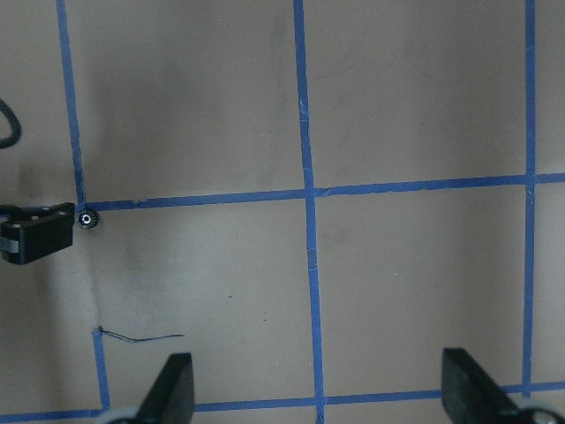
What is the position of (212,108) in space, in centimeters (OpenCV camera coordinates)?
(-7.5, -10.9, 43.0)

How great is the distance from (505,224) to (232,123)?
314 mm

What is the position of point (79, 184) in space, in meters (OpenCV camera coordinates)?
(-0.219, -0.030, 0.440)

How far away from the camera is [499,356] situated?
465mm

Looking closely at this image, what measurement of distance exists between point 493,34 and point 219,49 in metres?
0.28

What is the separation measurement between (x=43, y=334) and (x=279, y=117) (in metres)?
0.36

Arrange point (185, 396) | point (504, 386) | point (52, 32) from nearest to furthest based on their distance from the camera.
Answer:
1. point (185, 396)
2. point (52, 32)
3. point (504, 386)

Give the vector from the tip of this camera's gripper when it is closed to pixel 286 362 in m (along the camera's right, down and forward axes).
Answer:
(-0.009, 0.113, 0.306)

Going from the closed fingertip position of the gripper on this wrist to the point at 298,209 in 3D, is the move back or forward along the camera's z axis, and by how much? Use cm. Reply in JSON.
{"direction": "forward", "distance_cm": 28.4}

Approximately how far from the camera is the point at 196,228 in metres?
0.45

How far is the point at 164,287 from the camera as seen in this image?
1.492 feet

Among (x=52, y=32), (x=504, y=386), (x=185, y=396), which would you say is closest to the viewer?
(x=185, y=396)

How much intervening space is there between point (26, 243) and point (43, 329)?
16.3cm

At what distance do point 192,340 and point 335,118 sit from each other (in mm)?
291

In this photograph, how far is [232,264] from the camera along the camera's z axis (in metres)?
0.45

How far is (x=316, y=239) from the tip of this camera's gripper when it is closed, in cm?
29.0

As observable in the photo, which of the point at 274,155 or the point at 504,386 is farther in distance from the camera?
the point at 504,386

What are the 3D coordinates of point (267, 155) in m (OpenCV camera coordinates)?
(-0.017, -0.060, 0.436)

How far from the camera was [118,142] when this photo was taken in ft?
1.43

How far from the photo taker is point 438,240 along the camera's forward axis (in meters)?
0.45

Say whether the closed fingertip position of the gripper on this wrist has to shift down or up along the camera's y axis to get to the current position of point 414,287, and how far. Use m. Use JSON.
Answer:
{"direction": "down", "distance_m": 0.026}

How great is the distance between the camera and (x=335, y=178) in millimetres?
440

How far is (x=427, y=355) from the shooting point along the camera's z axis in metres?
0.47

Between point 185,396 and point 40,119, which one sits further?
point 40,119

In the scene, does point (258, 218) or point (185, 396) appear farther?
point (258, 218)

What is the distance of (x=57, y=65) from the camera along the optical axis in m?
0.42

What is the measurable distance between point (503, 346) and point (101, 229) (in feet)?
1.53
